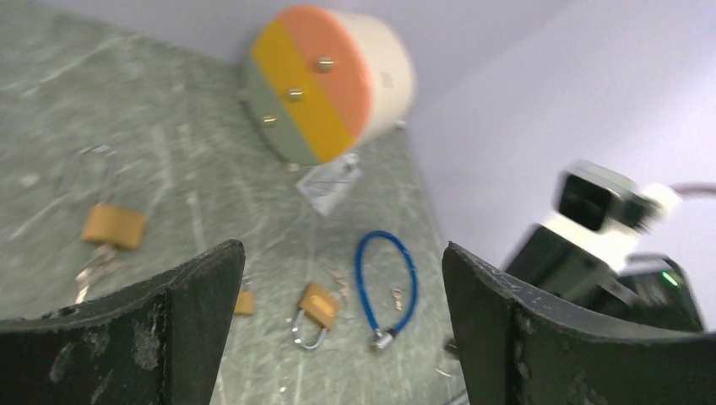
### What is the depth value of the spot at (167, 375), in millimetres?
89 mm

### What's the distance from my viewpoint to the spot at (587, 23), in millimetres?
762 mm

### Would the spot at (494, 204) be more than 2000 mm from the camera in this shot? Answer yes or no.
no

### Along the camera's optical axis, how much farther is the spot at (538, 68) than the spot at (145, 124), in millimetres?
307 mm

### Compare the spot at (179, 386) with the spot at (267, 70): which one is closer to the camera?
the spot at (179, 386)

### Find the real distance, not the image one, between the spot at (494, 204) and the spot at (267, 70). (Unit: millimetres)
608 mm

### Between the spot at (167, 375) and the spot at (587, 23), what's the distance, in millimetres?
958 mm

